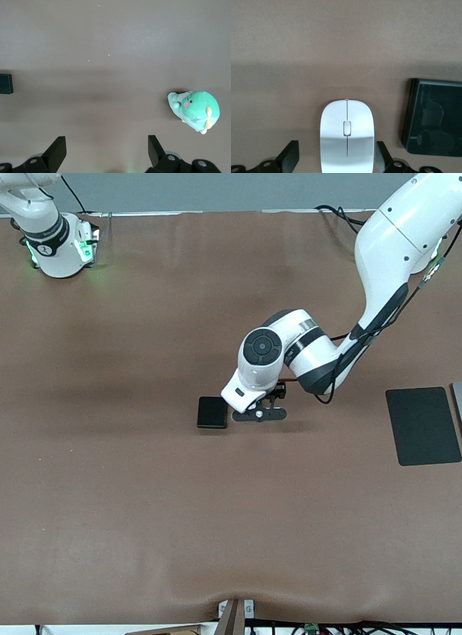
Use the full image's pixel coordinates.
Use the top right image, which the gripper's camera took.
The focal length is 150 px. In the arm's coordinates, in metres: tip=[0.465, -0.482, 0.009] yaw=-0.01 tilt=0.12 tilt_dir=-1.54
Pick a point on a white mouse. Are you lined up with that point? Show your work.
White mouse: pixel (346, 142)
Spot straight below the gripper: (337, 151)
Gap right in the image: about 0.010 m
Gap up in the image: about 0.017 m
Image right, in the arm's axes = (cos(yaw), sin(yaw)) = (cos(-0.01), sin(-0.01)) = (1.000, -0.010)
Image up, in the arm's axes = (-sin(yaw), cos(yaw)) = (0.010, 1.000)
Move = gap right * image right + gap up * image up = 0.010 * (1.000, -0.010) + 0.017 * (0.010, 1.000) = (0.010, 0.017) m
Goal = tip + move = (0.465, -0.482) + (0.010, 0.017) = (0.475, -0.465) m
Distance to move = sqrt(0.010^2 + 0.017^2) = 0.01972 m
Lined up (within 0.02 m)? 0.01972 < 0.02, so yes
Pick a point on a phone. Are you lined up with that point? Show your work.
Phone: pixel (436, 117)
Spot straight below the gripper: (337, 151)
Gap right in the image: about 0.104 m
Gap up in the image: about 0.039 m
Image right, in the arm's axes = (cos(yaw), sin(yaw)) = (cos(-0.01), sin(-0.01)) = (1.000, -0.010)
Image up, in the arm's axes = (-sin(yaw), cos(yaw)) = (0.010, 1.000)
Move = gap right * image right + gap up * image up = 0.104 * (1.000, -0.010) + 0.039 * (0.010, 1.000) = (0.104, 0.038) m
Goal = tip + move = (0.465, -0.482) + (0.104, 0.038) = (0.569, -0.444) m
Distance to move = sqrt(0.104^2 + 0.038^2) = 0.111 m
Lined up (within 0.02 m)? 0.111 >= 0.02, so no
